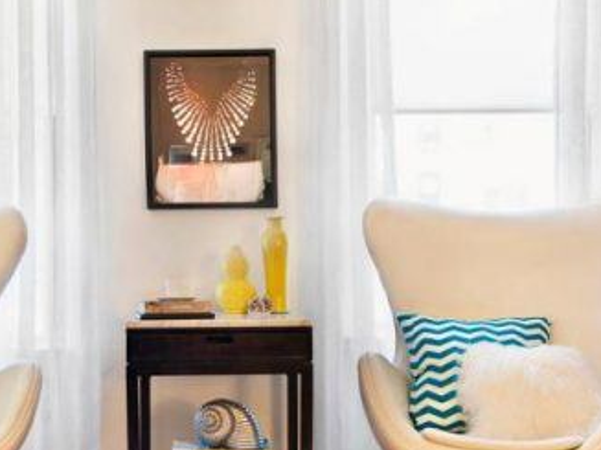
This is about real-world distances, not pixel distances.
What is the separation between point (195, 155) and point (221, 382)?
2.74ft

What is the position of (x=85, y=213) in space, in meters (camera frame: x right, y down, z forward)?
(-0.75, -0.04, 3.22)

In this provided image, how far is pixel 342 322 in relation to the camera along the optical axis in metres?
3.33

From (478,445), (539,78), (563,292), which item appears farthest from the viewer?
(539,78)

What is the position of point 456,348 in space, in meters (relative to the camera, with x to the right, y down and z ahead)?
(0.45, 0.36, 2.79)

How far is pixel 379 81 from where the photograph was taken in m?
3.36

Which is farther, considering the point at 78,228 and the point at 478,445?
the point at 78,228

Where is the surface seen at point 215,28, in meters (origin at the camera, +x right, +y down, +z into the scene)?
(-0.31, -0.71, 3.46)

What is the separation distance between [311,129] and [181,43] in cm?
58

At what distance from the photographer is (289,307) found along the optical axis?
3.43 m

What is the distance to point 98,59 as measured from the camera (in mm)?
3386

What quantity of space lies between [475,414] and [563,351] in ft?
1.00

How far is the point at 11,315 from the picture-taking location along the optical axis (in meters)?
3.24

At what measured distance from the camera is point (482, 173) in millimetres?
3567

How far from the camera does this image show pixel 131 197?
3393 mm

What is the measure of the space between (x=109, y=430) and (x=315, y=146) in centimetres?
127

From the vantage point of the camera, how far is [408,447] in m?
2.50

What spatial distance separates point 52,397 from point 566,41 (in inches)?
85.7

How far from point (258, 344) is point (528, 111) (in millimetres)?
1521

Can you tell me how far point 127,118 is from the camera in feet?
11.2

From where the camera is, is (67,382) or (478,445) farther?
(67,382)

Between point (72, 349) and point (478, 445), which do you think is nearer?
point (478, 445)

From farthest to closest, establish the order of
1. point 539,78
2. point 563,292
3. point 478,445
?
point 539,78 > point 563,292 > point 478,445
